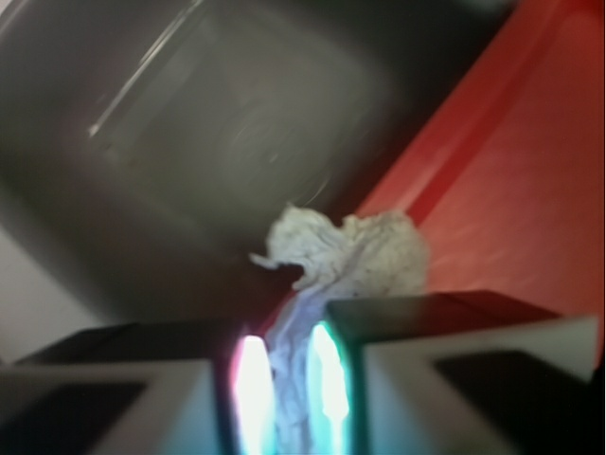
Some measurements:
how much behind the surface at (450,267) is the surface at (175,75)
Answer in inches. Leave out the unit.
3.0
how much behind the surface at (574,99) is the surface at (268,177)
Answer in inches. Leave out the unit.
2.9
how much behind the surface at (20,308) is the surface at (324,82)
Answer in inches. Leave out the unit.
2.0
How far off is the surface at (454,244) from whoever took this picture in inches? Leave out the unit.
3.5
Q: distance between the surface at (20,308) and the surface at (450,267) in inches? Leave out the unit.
5.8
